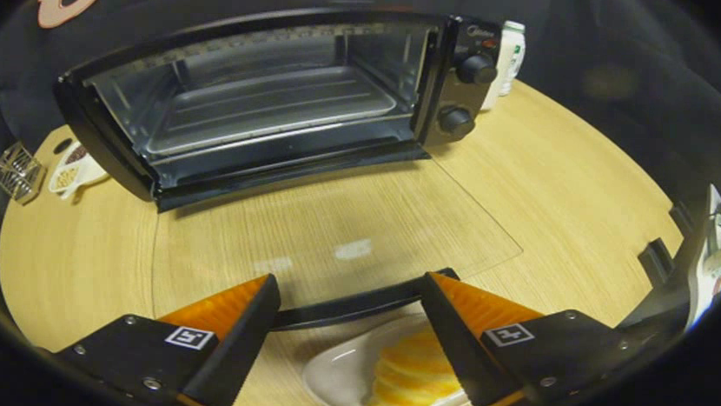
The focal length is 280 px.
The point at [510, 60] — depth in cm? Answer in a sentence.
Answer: That's 33.7 cm.
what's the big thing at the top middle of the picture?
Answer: a black toaster oven
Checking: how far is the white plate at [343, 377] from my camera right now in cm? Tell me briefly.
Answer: 15.8 cm.
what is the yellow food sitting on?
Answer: the yellow food is on a white plate.
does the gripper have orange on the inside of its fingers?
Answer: yes, the inner parts of both fingers are orange.
